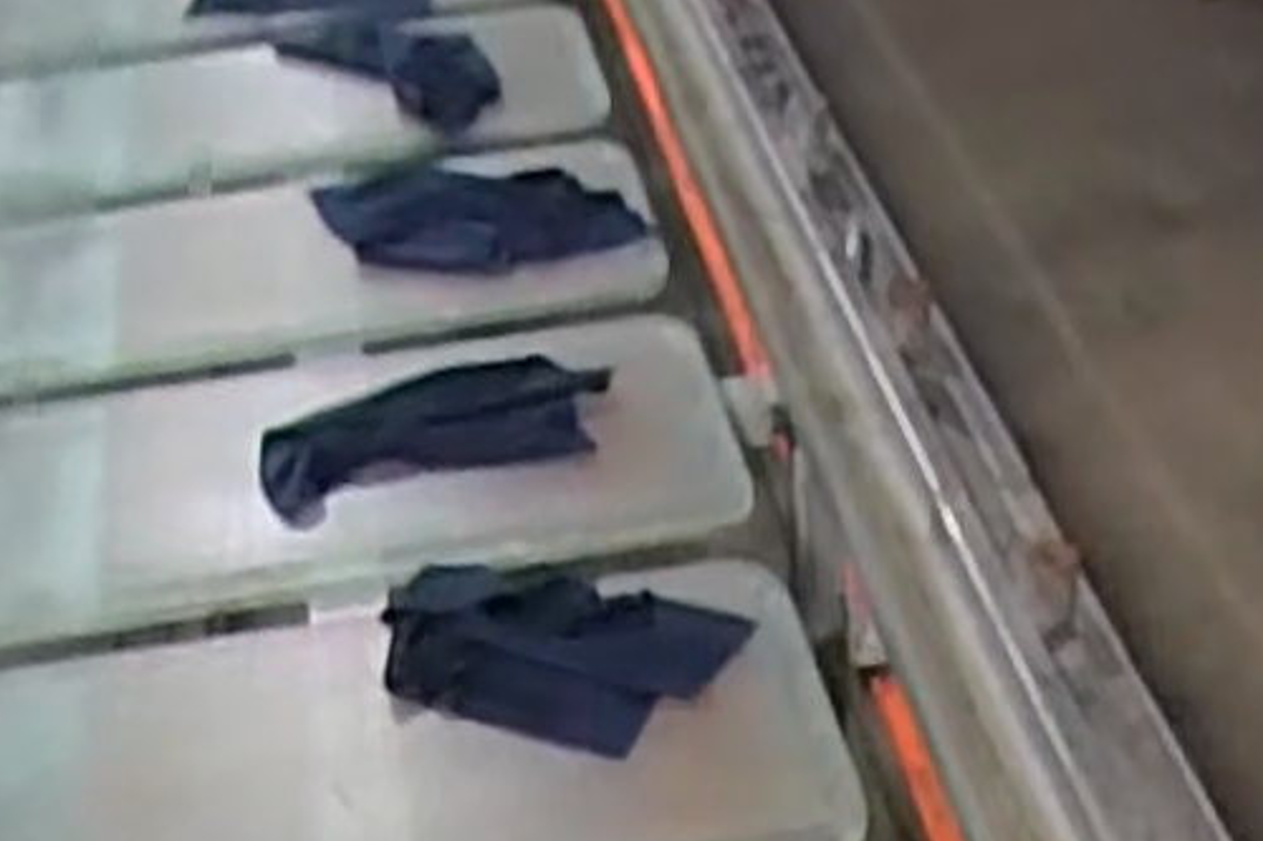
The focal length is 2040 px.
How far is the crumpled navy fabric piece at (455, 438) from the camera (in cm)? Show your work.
Edges: (258, 472), (611, 383)
Physical span ≈ 19.3 cm
Span in pixels = √((611 - 258)² + (472 - 383)²) = 364 px
Depth = focal length × physical span / span in pixels = 2040 × 19.3 / 364 = 108.2 cm
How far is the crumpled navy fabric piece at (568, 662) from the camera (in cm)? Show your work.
Edges: (383, 611), (703, 690)
Physical span ≈ 15.1 cm
Span in pixels = √((703 - 383)² + (690 - 611)²) = 330 px
Depth = focal length × physical span / span in pixels = 2040 × 15.1 / 330 = 93.3 cm
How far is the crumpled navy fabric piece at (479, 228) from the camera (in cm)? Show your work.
Edges: (322, 219), (645, 219)
Physical span ≈ 20.2 cm
Span in pixels = 645 - 322 = 323 px
Depth = focal length × physical span / span in pixels = 2040 × 20.2 / 323 = 127.6 cm
